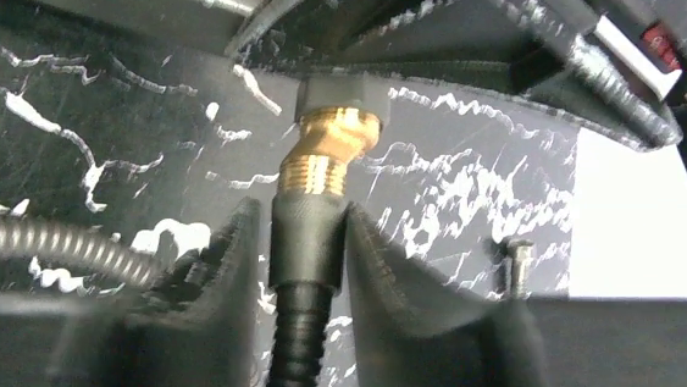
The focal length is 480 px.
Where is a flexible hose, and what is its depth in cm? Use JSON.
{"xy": [302, 302], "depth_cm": 11.5}
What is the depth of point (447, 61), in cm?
13.0
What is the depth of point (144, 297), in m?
0.080
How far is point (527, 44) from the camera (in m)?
0.119
